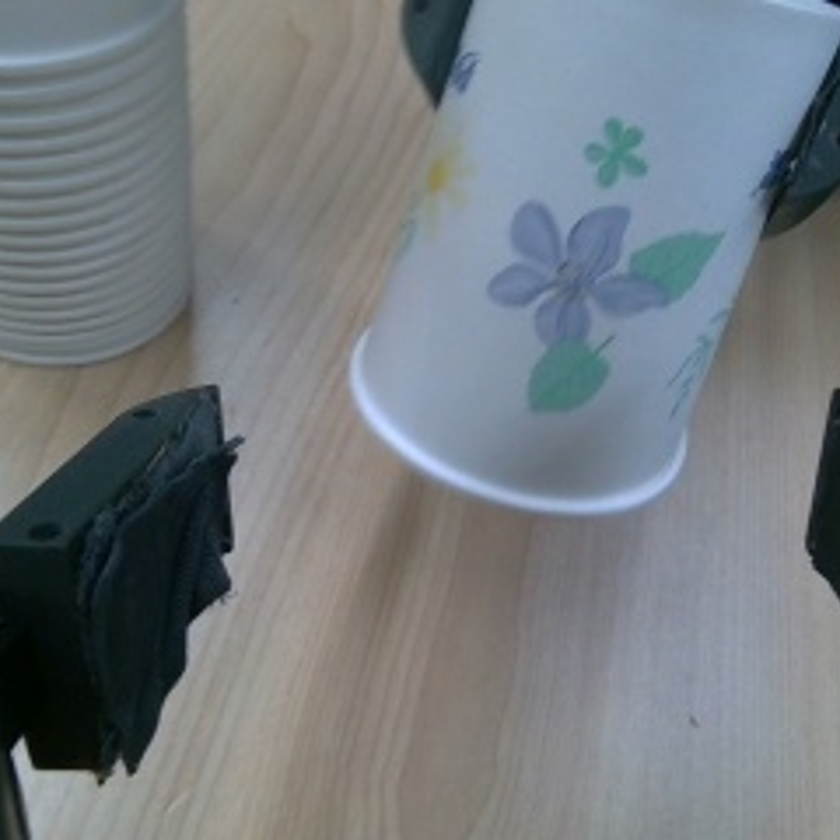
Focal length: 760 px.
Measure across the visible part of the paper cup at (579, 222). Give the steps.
Real size ≈ 5.1 cm
Edge pixels: (428, 166), (740, 283)
Size in the image = √((740 − 428)² + (283 − 166)²) = 333 px
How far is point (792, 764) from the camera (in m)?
0.20
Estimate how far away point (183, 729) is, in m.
0.17
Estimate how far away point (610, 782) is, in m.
0.19
